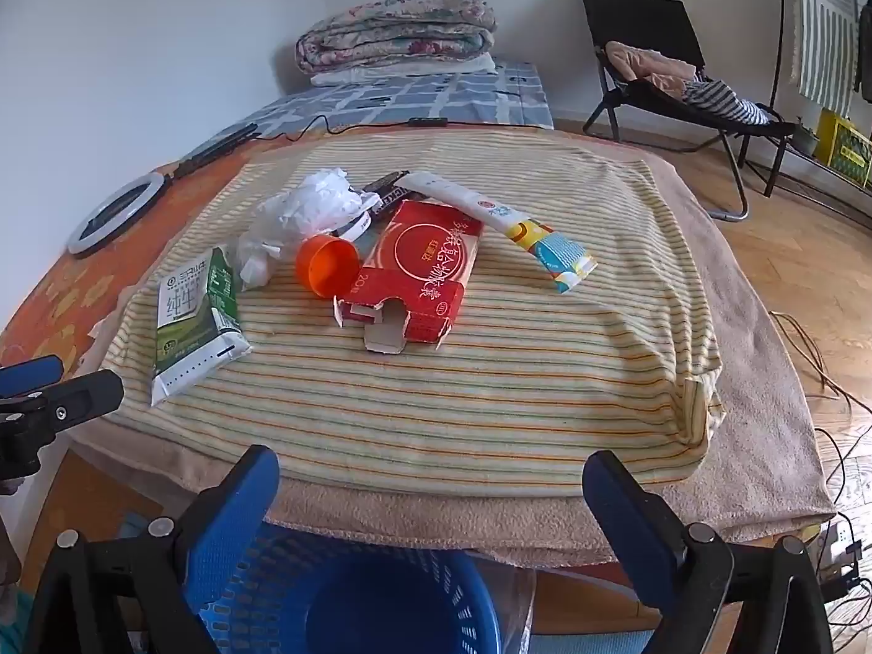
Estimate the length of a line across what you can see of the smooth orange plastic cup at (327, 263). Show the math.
Physical size ~ 4.5 cm
Edges: (315, 294), (337, 238)
Size in pixels = sqrt((337 - 315)**2 + (294 - 238)**2) = 60 px
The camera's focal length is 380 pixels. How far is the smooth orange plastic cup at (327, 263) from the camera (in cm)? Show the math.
Distance from the camera = focal length * physical size / size in pixels = 380 * 4.5 / 60 = 28.5 cm
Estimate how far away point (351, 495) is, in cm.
19.3
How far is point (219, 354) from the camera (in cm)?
23.3
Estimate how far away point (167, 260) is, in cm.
36.0
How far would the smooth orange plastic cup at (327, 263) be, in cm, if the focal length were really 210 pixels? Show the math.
Distance from the camera = focal length * physical size / size in pixels = 210 * 4.5 / 60 = 15.8 cm
